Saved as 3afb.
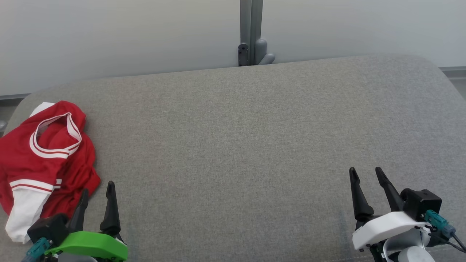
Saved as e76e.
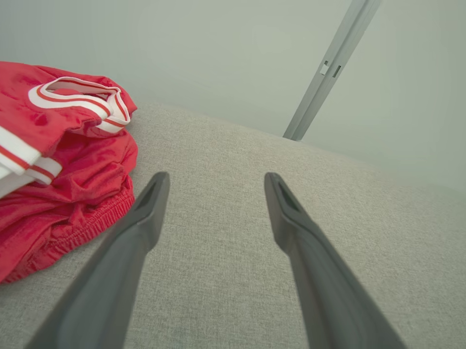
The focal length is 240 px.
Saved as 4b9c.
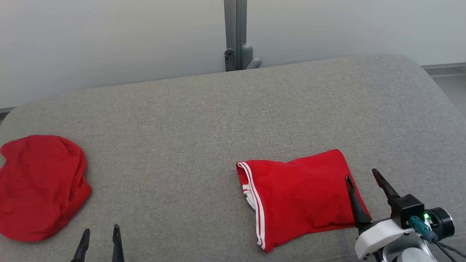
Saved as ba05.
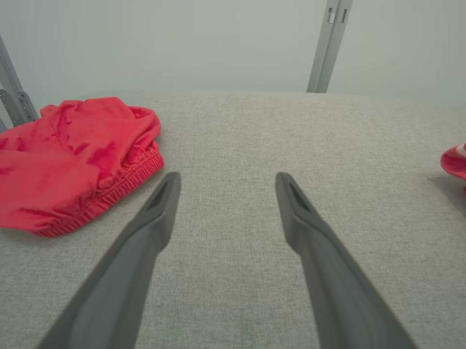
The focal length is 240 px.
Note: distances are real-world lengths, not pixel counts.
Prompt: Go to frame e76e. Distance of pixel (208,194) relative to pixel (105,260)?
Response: Going straight from pixel (105,260) to pixel (208,194) covers 20.5 cm.

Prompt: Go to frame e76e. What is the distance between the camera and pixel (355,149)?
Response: Pixel (355,149) is at a depth of 68.3 cm.

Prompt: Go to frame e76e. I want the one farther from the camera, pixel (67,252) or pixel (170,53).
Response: Of pixel (67,252) and pixel (170,53), the more distant from the viewpoint is pixel (170,53).

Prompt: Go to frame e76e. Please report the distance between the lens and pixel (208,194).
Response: The camera is separated from pixel (208,194) by 27.0 cm.

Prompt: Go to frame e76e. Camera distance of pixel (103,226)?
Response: Pixel (103,226) has a depth from the camera of 18.1 cm.

